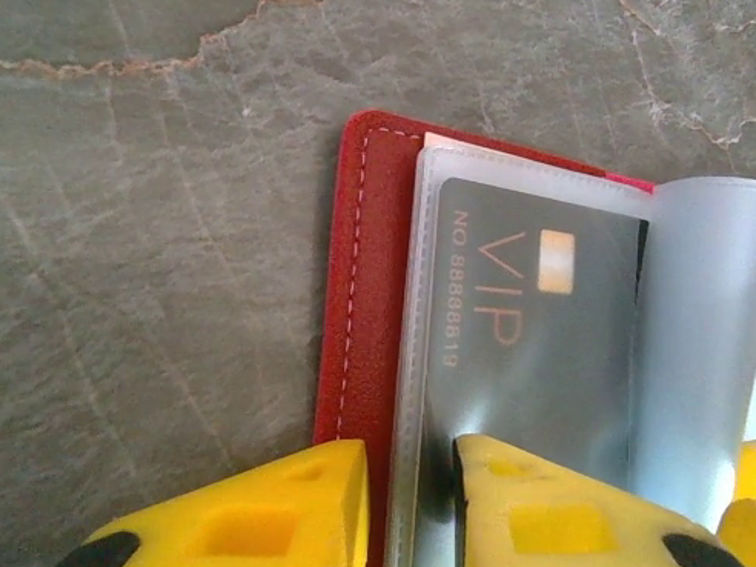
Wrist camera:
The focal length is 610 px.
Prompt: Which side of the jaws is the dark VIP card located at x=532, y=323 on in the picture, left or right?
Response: Right.

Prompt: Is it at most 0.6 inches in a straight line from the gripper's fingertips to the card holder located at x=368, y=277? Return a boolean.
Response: False

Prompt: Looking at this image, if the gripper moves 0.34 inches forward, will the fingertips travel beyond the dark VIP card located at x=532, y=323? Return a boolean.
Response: False

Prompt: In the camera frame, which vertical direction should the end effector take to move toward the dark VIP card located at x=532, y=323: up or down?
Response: Up.

